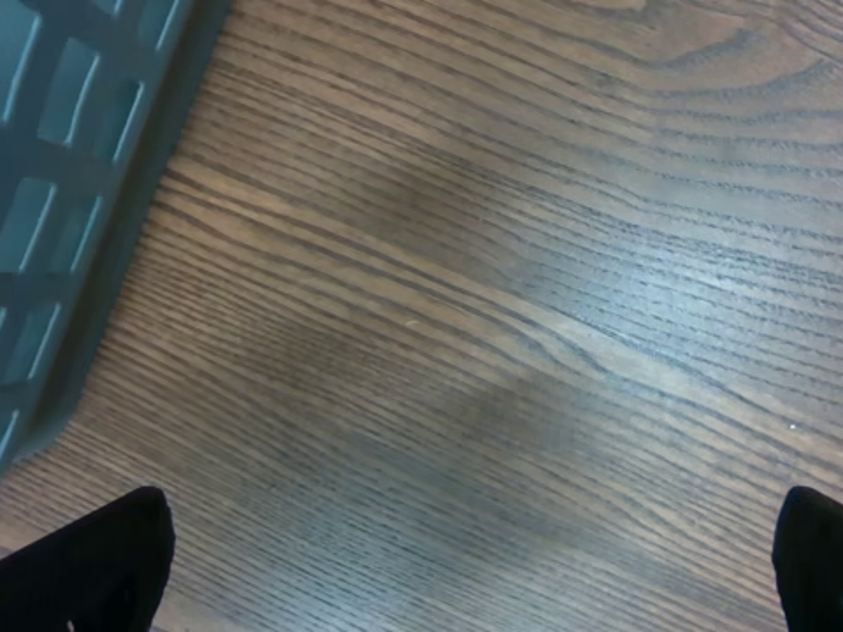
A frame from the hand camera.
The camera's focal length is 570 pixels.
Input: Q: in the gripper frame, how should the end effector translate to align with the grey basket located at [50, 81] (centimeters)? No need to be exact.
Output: 10 cm to the left; 6 cm up
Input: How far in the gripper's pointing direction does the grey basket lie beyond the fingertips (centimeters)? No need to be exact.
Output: 8 cm
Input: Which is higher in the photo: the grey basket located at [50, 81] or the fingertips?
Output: the grey basket located at [50, 81]
